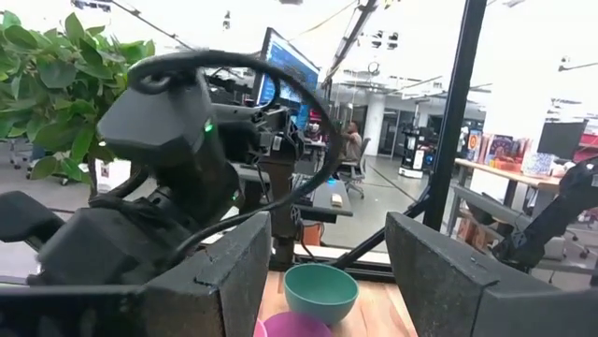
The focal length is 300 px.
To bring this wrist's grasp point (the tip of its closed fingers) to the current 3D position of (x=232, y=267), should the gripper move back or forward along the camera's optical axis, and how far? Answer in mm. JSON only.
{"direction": "back", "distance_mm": 45}

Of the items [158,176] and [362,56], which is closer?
[158,176]

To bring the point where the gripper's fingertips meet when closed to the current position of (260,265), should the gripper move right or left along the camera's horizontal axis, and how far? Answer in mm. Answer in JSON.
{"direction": "left", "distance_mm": 22}

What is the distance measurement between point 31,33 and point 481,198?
3.48m

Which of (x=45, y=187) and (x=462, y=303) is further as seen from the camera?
(x=45, y=187)

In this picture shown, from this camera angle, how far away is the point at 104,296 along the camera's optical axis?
0.03 meters

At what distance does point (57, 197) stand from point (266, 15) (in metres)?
3.73

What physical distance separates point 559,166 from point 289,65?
2.53 metres

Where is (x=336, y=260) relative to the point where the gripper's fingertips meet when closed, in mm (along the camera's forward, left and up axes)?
(675, -81, -211)

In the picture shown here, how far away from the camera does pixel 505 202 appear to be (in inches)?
122.60

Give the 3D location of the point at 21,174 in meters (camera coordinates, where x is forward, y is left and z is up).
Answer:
(3.985, 3.724, -0.040)

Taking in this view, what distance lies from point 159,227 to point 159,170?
3.8 cm

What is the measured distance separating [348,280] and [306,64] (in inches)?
40.69

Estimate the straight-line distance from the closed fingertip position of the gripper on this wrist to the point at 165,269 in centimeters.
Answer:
11.4

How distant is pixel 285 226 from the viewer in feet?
2.33

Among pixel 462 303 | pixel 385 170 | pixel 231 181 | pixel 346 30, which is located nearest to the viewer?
pixel 462 303

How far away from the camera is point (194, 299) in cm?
4.7

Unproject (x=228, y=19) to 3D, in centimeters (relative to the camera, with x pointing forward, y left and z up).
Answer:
(471.1, 114.8, 238.2)

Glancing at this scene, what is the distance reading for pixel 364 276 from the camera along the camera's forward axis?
78.0cm

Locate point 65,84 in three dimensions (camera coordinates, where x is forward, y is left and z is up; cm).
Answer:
(30.2, 23.8, 8.7)

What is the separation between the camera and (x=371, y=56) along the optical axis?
511.5 centimetres

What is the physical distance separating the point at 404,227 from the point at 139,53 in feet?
1.28

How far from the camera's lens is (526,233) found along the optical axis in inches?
28.38

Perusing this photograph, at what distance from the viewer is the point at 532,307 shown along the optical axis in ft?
0.15

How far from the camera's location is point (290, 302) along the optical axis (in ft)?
1.84

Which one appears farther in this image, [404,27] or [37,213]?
[404,27]

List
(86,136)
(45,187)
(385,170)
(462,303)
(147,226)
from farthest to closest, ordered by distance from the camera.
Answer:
(385,170) → (45,187) → (86,136) → (147,226) → (462,303)
